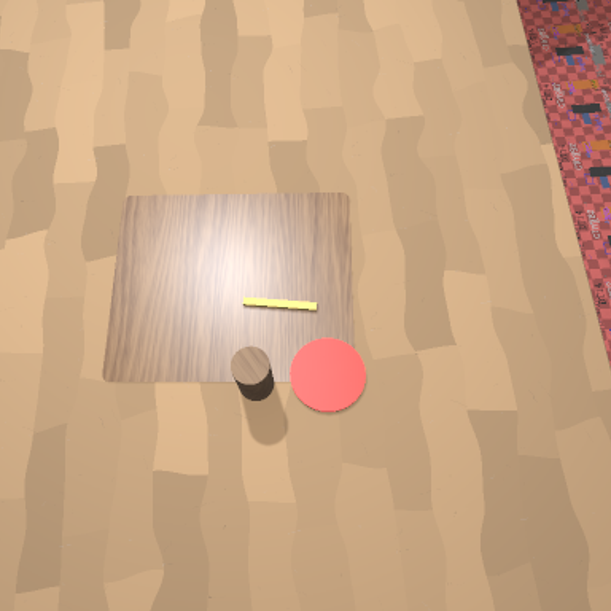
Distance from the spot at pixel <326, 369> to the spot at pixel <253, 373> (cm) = 10.9 cm
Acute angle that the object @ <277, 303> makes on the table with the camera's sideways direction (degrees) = 5 deg
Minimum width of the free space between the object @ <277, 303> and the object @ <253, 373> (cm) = 7.4 cm
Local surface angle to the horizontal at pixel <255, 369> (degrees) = 1 deg
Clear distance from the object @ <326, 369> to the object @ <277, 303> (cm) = 3.6 cm
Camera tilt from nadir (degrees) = 21 deg
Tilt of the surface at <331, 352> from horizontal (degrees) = 0 deg
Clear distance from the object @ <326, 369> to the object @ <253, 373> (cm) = 1.9 cm
